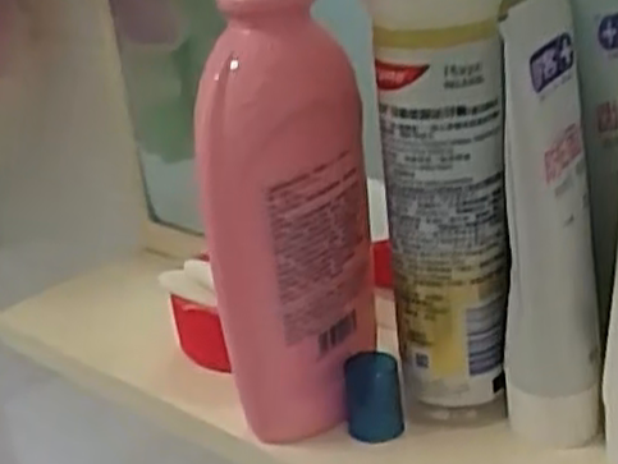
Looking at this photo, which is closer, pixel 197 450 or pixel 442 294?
pixel 442 294

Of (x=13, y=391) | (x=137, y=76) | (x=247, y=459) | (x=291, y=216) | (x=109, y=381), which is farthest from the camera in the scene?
(x=13, y=391)

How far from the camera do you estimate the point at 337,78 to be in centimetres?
31.9

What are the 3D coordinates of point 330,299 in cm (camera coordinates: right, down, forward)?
(0.7, 2.3, 33.8)

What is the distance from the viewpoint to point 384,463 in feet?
1.068

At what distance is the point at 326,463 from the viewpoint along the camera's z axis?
32.8cm

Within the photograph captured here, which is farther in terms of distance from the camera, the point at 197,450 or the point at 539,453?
the point at 197,450

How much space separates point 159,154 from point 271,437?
432 millimetres

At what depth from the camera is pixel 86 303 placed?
0.471 metres

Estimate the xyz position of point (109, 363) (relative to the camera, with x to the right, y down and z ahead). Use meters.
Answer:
(-0.082, 0.054, 0.407)

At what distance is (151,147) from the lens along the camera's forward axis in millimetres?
725

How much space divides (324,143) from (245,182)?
0.030 meters

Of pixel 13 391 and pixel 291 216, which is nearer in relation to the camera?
pixel 291 216

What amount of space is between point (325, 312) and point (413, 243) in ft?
0.132

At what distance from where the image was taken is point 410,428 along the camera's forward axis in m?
0.343

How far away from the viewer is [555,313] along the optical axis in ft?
1.034

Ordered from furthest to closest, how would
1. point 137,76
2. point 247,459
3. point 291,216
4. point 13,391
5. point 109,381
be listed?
point 13,391, point 137,76, point 109,381, point 247,459, point 291,216

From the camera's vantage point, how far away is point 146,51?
0.562 meters

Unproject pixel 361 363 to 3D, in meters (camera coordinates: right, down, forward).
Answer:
(0.018, 0.046, 0.342)

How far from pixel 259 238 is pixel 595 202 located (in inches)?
4.24

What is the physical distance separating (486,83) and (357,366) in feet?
0.349

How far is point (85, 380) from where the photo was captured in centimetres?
41.8

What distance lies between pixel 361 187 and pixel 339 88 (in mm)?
41
